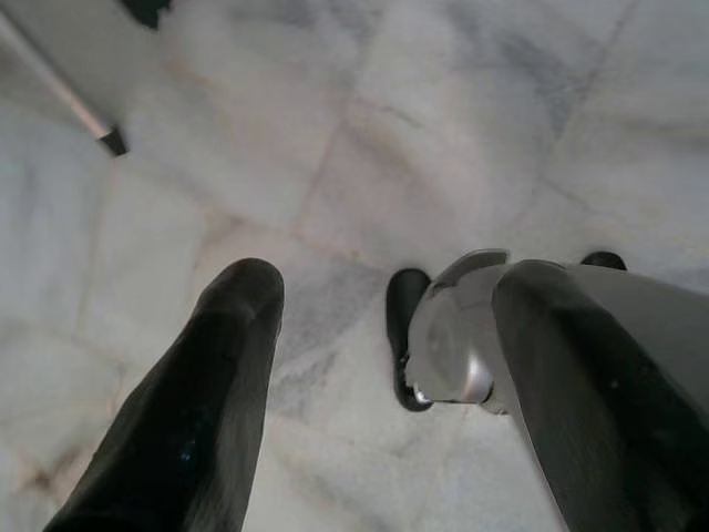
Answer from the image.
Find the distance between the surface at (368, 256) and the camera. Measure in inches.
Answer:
23.5 in
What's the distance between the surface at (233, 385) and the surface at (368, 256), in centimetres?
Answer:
53.6 cm
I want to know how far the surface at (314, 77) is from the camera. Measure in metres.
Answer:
0.573 m
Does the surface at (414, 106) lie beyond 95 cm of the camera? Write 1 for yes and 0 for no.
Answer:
0
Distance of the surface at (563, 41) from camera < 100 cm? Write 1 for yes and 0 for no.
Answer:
1
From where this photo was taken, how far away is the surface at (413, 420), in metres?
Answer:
0.612 m
